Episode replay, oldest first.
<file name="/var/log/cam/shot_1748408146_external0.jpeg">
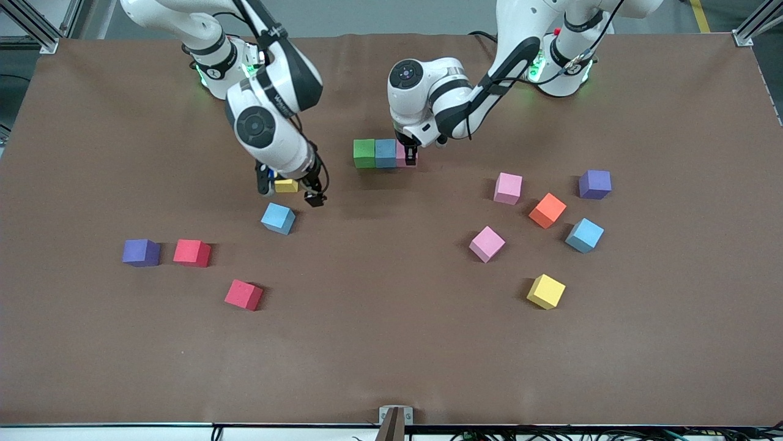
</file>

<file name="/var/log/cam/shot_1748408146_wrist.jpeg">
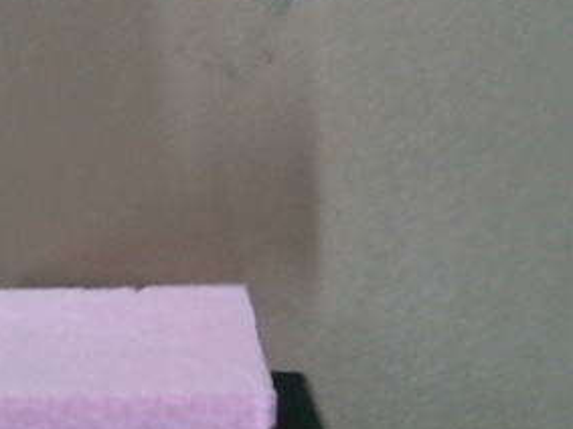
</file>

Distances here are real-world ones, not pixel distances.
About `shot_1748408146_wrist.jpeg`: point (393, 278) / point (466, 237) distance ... 2 cm
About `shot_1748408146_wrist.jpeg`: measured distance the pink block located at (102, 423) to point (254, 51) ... 9 cm
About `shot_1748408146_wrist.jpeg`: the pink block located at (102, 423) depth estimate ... 12 cm
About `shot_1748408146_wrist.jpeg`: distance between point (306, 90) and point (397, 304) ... 5 cm
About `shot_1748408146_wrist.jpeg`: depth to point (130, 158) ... 18 cm
